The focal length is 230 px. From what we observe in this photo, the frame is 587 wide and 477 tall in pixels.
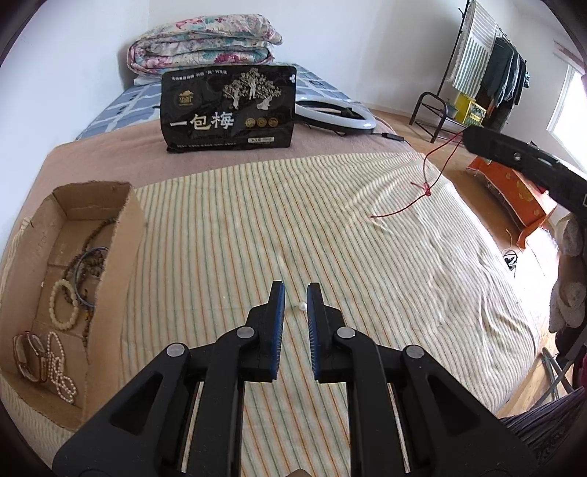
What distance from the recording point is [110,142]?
1.158 feet

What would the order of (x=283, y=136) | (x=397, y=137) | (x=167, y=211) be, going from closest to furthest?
(x=167, y=211) → (x=283, y=136) → (x=397, y=137)

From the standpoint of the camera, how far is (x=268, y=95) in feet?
1.095

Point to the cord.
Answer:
(426, 187)

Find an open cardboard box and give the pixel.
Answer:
(99, 195)

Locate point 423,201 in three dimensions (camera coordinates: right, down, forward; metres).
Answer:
(0.234, -0.055, 0.359)

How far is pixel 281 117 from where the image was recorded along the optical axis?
0.355 metres

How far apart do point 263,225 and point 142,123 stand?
0.443 metres

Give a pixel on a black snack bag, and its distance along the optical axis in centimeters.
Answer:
(229,110), 33.3 centimeters

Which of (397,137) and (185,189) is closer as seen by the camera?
(185,189)

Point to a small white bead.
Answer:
(302, 306)

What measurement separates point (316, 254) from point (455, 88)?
2.033 meters

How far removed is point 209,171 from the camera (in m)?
0.313

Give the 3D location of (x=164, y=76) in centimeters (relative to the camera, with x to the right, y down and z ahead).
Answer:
(-21.8, -26.0, 26.5)

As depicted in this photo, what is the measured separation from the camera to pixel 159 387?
50 millimetres

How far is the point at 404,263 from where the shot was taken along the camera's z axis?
0.265m

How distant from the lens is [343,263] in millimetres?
252

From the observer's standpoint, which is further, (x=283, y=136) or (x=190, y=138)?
(x=283, y=136)

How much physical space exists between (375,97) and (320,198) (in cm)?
188.3

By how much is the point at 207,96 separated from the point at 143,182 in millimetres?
174

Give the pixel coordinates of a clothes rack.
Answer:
[492,70]

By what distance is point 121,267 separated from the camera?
170mm
